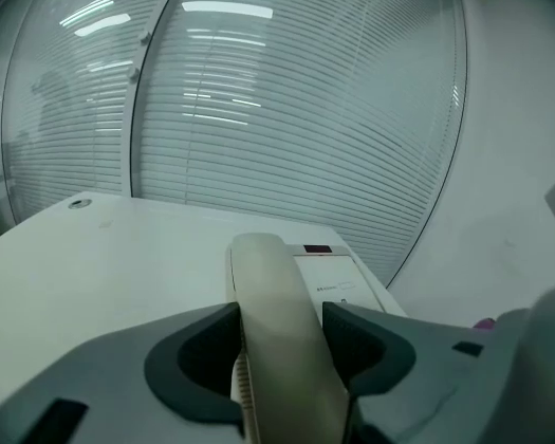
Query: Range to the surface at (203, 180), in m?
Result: 0.413 metres.
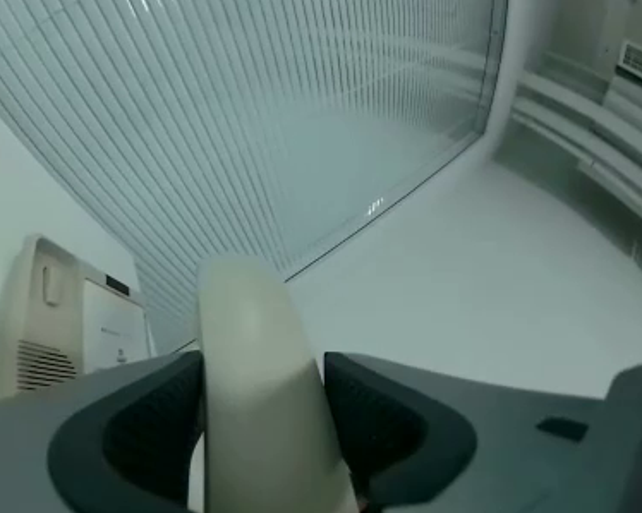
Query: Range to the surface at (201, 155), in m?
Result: 0.455 metres.
